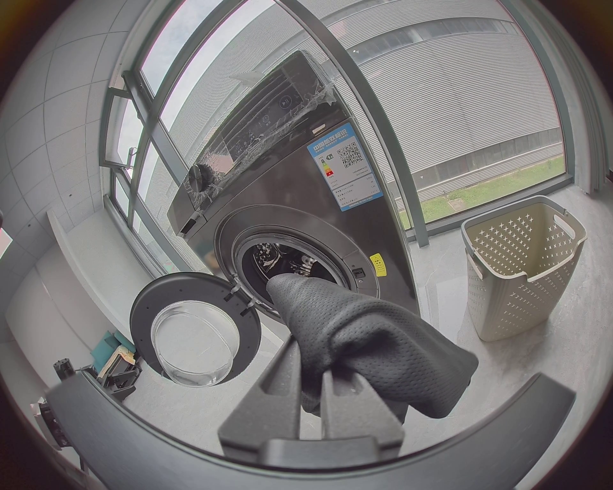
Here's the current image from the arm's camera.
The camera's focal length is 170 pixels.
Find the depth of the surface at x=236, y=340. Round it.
0.49m.
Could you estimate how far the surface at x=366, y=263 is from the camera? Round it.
0.30m.
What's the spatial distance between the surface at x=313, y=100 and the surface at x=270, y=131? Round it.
0.07m.
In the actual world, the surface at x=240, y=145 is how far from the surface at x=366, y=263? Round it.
0.30m.
